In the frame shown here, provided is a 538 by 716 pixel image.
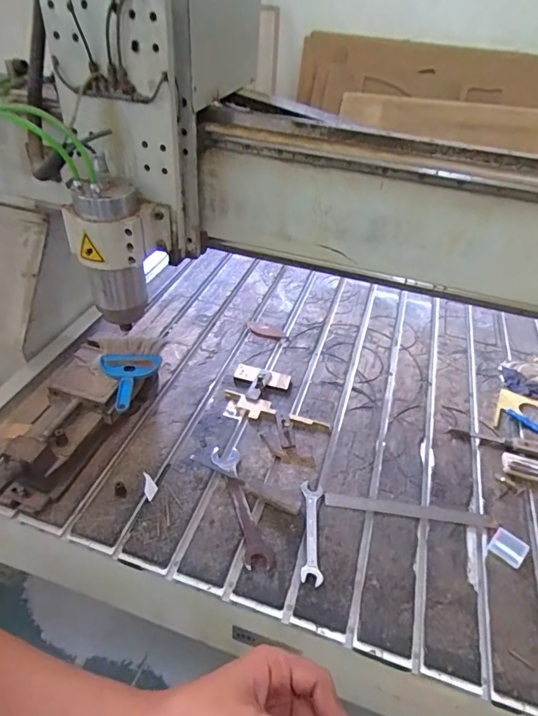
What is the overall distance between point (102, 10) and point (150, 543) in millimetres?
845

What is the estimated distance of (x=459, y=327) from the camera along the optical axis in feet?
4.42

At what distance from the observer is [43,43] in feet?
2.62

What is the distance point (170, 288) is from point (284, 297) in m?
0.35

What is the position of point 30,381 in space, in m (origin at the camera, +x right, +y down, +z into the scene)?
(-0.568, 0.055, 1.070)

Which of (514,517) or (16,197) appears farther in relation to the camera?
(16,197)

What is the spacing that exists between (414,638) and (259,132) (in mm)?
860

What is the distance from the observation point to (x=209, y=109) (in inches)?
30.92

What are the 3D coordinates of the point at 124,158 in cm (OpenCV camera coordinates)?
(-25.8, -35.7, 80.2)

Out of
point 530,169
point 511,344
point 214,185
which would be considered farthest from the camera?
point 511,344

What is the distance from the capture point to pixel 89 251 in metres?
0.75

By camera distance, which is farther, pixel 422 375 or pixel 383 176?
pixel 422 375

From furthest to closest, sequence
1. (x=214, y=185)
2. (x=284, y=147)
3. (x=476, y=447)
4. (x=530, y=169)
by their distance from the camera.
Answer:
(x=476, y=447) > (x=214, y=185) > (x=284, y=147) > (x=530, y=169)

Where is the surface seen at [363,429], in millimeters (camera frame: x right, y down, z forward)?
(212, 161, 1004)

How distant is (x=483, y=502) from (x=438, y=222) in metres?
0.54

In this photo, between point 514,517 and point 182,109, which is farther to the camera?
point 514,517

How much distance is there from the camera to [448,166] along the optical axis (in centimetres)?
73.1

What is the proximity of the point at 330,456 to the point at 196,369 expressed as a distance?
0.41 m

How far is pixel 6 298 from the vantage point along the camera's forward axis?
1155 millimetres

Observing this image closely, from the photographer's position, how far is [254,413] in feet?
3.32

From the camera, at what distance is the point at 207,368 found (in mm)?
1132

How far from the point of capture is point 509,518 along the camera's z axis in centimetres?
85.4

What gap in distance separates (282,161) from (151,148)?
228 millimetres
